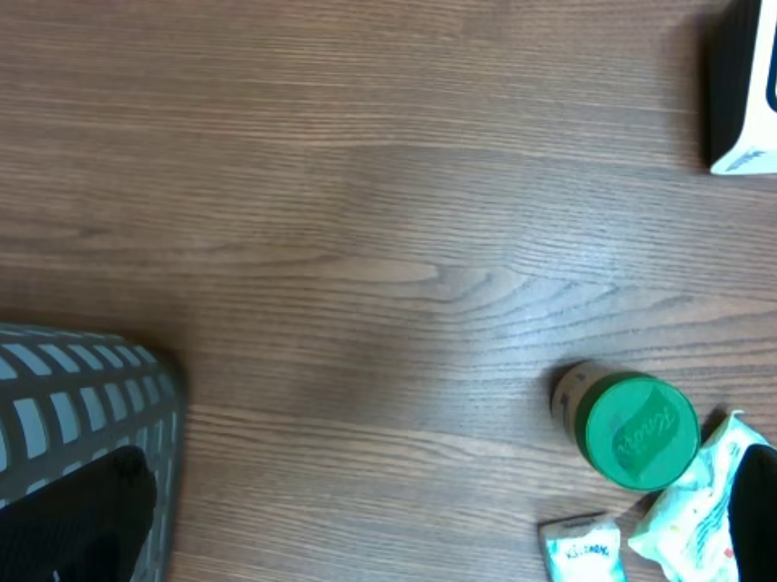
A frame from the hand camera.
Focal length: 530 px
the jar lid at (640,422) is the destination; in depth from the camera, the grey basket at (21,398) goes farther
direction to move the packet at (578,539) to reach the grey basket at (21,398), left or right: left
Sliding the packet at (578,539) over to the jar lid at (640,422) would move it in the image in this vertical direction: up.
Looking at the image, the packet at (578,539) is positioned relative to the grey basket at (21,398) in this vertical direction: down.
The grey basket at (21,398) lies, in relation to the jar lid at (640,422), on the left side of it in the image.
